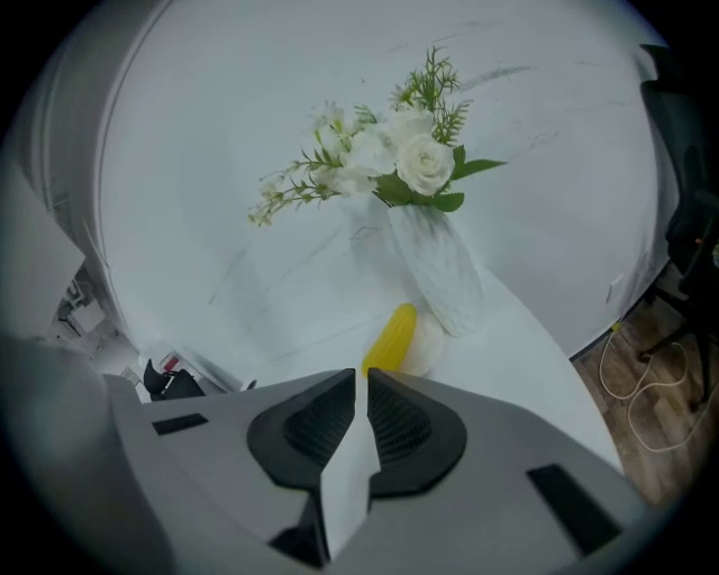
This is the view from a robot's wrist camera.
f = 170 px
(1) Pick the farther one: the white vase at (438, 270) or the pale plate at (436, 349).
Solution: The pale plate.
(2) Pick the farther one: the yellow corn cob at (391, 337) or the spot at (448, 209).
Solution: The yellow corn cob at (391, 337).
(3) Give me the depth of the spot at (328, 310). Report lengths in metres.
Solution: 0.417 m.
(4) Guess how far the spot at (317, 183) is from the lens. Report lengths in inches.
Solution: 5.9 in.
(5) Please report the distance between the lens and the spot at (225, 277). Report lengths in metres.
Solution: 0.407 m.
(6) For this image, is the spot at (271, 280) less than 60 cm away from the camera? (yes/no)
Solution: Yes.
